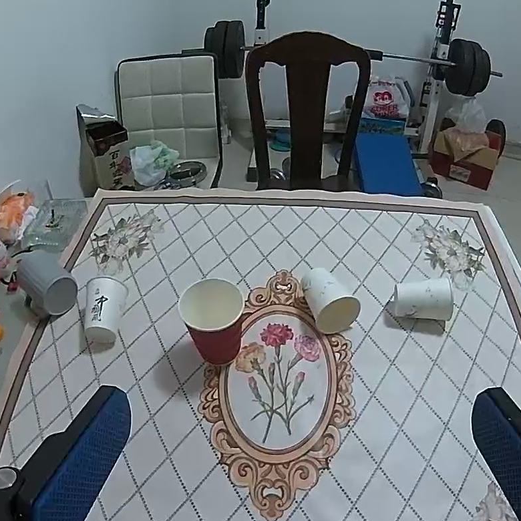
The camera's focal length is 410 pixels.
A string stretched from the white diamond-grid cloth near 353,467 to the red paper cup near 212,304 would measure 28.0 cm.
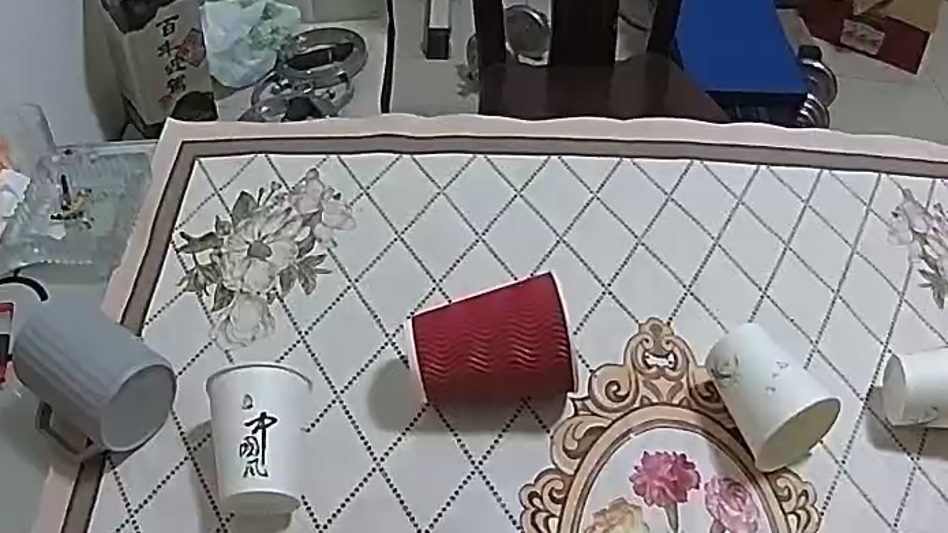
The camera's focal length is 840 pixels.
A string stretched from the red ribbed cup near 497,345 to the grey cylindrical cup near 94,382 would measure 27.1 cm.
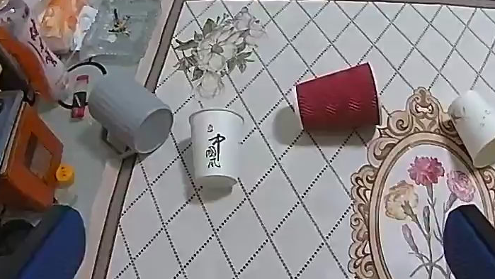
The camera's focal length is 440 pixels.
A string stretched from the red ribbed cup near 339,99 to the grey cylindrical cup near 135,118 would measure 26.3 cm.
